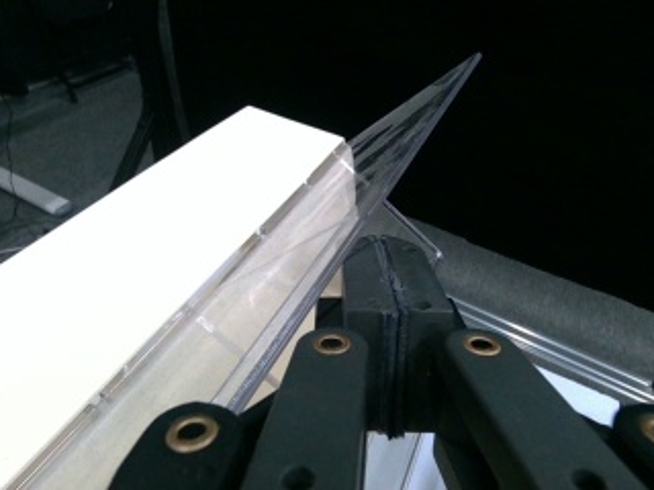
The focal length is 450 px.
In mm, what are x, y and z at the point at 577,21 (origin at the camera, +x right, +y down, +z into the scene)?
(513, -458, 887)

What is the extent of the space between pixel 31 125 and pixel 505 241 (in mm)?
1945

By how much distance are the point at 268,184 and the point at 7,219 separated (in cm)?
162.3

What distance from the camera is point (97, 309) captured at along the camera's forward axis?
15.1 cm

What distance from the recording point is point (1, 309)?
0.145 metres

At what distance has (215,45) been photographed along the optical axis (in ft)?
4.050

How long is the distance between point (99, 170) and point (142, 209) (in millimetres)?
1778

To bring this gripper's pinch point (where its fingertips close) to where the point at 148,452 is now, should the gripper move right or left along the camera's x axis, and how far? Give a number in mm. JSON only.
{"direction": "left", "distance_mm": 35}

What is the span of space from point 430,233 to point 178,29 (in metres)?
1.003

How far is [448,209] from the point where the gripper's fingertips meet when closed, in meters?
1.302

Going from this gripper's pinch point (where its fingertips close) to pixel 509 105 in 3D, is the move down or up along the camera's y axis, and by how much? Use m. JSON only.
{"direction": "up", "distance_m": 0.349}

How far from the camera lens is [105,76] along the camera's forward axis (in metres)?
2.267

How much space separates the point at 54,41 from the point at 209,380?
95.07 inches

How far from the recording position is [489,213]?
130.6cm

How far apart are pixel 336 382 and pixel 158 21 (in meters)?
1.399

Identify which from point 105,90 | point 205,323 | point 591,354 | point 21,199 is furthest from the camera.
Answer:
point 105,90

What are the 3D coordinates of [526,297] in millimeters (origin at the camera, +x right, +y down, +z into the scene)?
(687, 180, 1505)

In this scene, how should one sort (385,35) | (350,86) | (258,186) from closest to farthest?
(258,186) → (385,35) → (350,86)

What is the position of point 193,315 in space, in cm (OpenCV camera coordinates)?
(-4.9, 2.6, 16.4)

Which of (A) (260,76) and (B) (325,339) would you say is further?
(A) (260,76)

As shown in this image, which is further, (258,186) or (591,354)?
(591,354)

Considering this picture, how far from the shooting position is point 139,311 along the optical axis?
15.3 centimetres

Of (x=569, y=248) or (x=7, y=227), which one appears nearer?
(x=569, y=248)

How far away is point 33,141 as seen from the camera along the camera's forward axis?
182.6 cm

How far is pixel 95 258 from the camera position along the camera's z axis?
0.544 ft

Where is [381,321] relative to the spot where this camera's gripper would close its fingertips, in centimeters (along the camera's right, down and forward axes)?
(-0.2, 0.7, -2.7)

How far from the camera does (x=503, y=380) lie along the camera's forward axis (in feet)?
0.209
